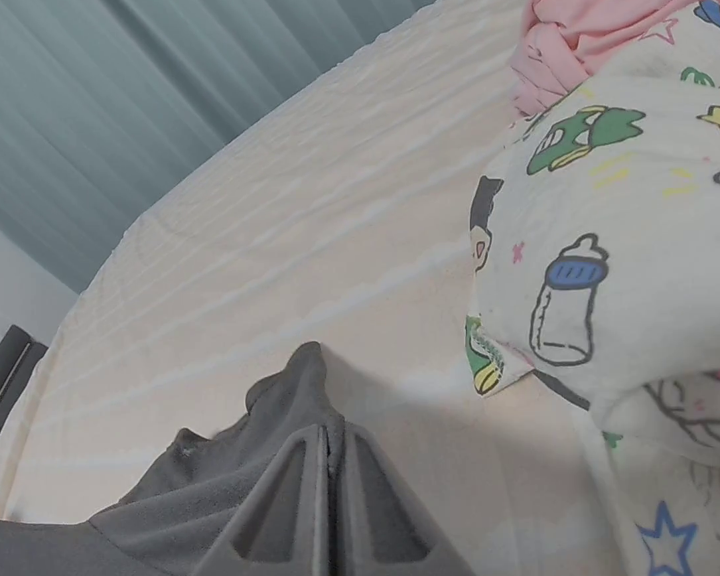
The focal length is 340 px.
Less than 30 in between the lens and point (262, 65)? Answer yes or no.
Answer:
No.
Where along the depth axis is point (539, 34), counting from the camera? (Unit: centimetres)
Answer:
Maybe 18.5 cm.
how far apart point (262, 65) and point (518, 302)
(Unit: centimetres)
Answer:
About 133.9 cm apart.
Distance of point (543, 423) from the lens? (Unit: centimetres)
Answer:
The depth is 12.4 cm.
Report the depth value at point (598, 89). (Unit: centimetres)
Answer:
12.2 cm or so.
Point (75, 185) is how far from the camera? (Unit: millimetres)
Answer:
Point (75, 185) sits about 1388 mm away.
